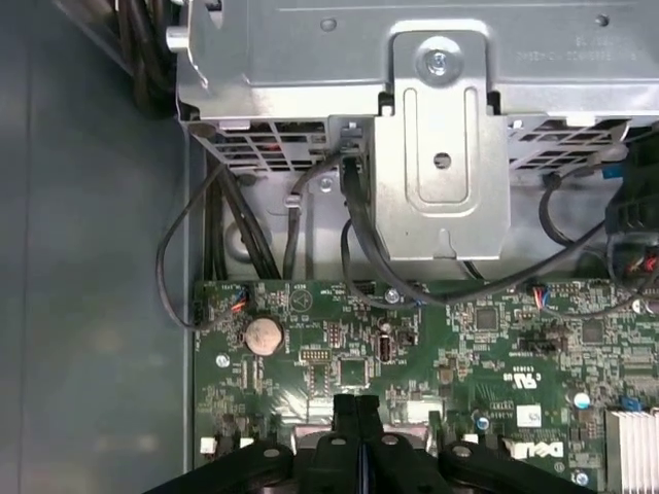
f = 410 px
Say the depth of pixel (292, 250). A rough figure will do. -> Relative to the camera, pixel (292, 250) sits at a depth of 24 cm.
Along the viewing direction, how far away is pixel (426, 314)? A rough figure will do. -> Pixel (426, 314) appears at a camera distance of 23 cm.
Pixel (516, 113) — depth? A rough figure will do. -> Pixel (516, 113) lies at roughly 15 cm from the camera.
